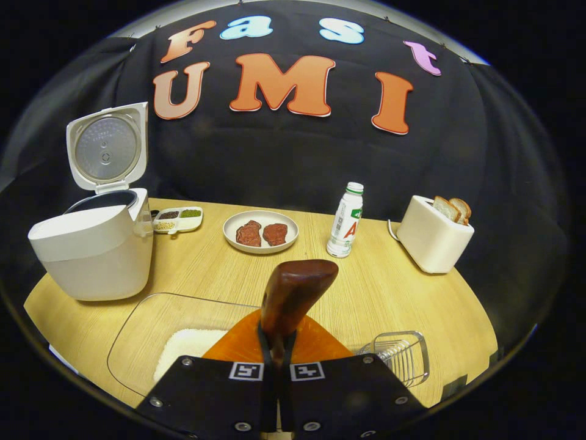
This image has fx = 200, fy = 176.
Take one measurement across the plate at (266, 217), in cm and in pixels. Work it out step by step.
Physical size ≈ 20.1 cm
Opposite edges: (223, 232), (298, 232)
Size in the image = 298 − 223 = 75 px
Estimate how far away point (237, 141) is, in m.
0.659
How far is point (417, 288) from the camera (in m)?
0.329
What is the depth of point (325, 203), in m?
0.746
